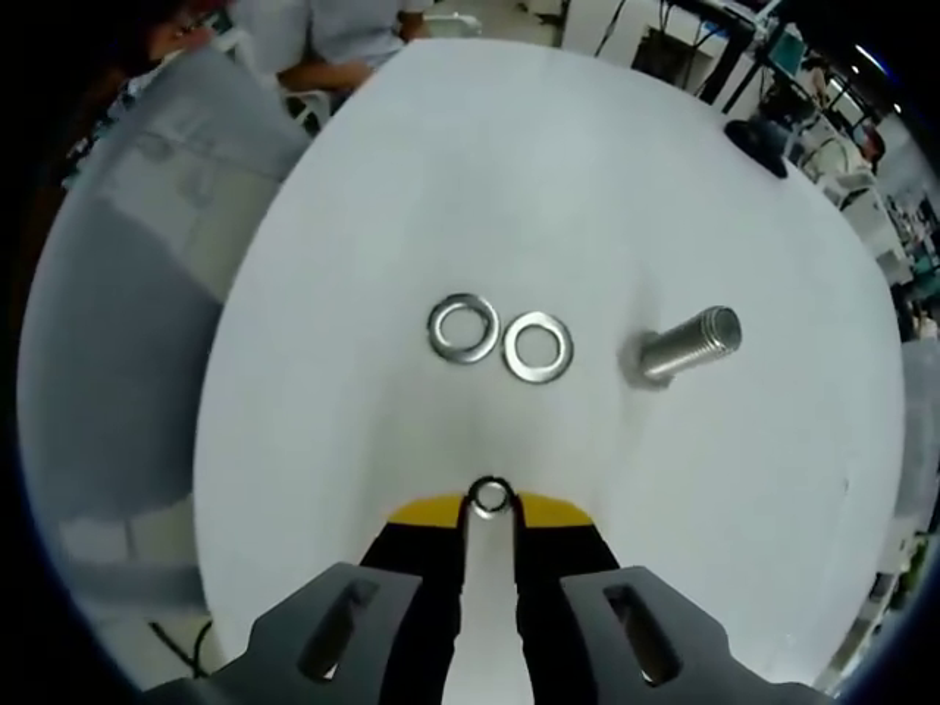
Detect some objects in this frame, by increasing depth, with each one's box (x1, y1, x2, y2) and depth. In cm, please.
silver metal bolt: [639, 307, 742, 386], 8.6 cm
silver metal washer: [504, 311, 574, 383], 14.9 cm
silver metal washer: [427, 294, 501, 364], 15.3 cm

